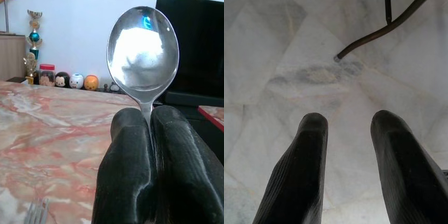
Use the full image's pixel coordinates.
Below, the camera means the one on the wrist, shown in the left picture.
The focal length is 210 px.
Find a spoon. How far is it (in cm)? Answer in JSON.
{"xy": [143, 50], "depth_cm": 11.4}
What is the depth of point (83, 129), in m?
0.52
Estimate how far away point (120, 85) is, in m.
0.11
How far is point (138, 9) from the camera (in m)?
0.12
